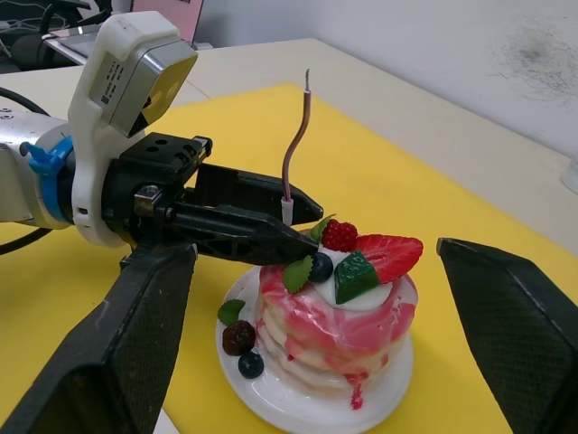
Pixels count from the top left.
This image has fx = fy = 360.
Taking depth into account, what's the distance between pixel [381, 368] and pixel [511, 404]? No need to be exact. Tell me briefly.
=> Best guess: 118 millimetres.
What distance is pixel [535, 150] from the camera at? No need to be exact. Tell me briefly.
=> 533 millimetres, roughly.
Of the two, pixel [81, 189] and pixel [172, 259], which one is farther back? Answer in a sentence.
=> Pixel [81, 189] is the more distant one.
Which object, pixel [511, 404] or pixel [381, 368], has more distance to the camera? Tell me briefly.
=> pixel [381, 368]
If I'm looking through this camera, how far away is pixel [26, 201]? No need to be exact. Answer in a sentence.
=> Its depth is about 186 millimetres.
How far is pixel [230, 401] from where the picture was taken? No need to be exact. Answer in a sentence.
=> I'd say 195 millimetres.
